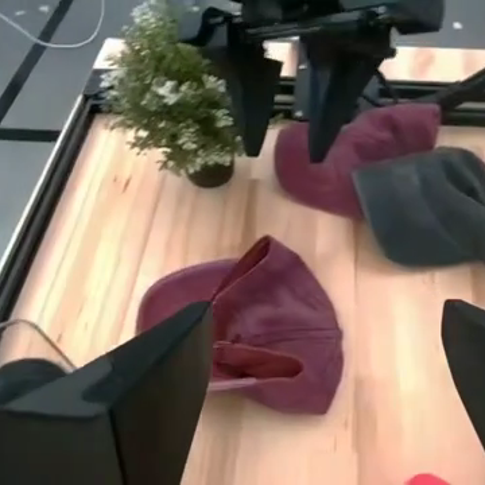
- After a 180-degree roll of the camera about its lens axis, is the maroon hat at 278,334 pictured to the right or left of the cap at 442,222?
- Right.
- If the cap at 442,222 and the maroon hat were packed in a box in reverse order from how the photo shows them, which side would the cap at 442,222 be on, right or left?
- Left.
- Treating the image as a 2D array with row 0 at the bottom, is the maroon hat in a higher-numbered row than the cap at 442,222?
- No.
